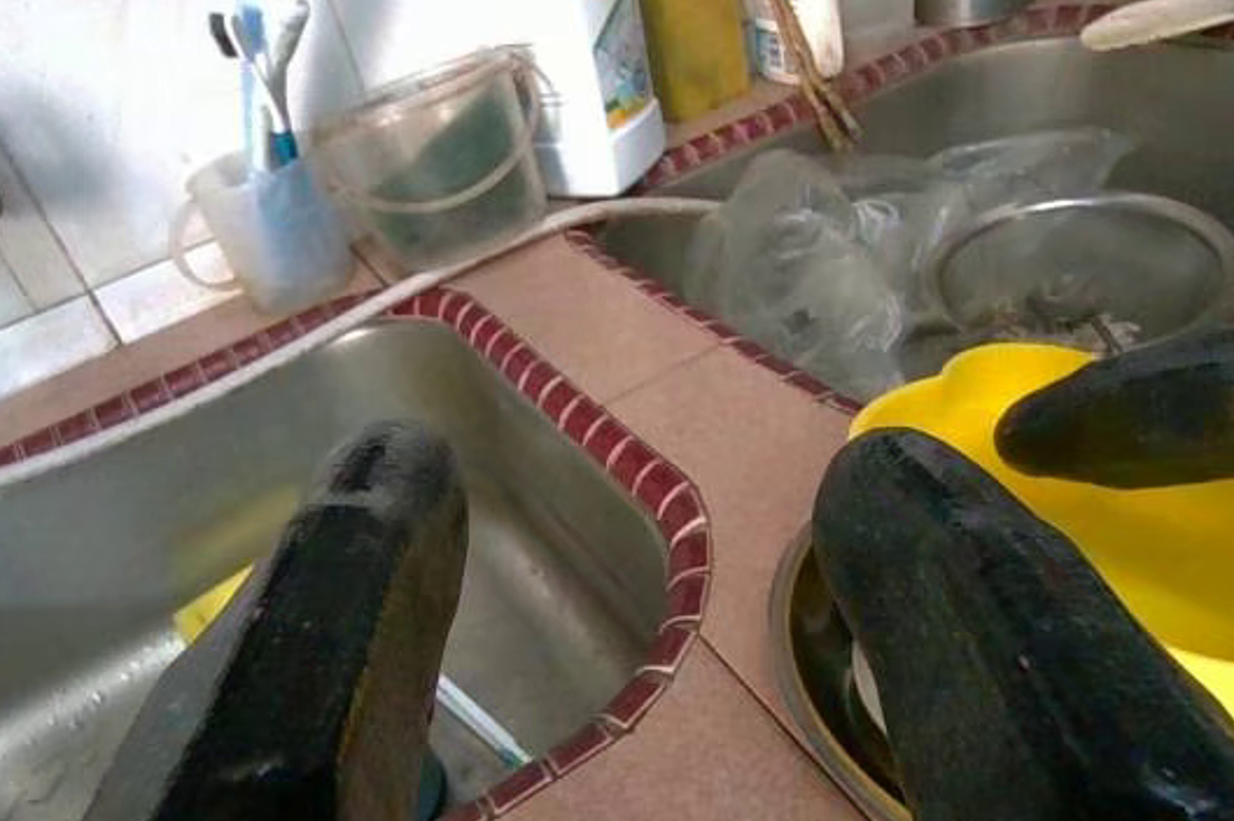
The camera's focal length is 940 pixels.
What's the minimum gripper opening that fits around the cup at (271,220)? 10.3 cm
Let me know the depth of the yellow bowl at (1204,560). 21.3 cm
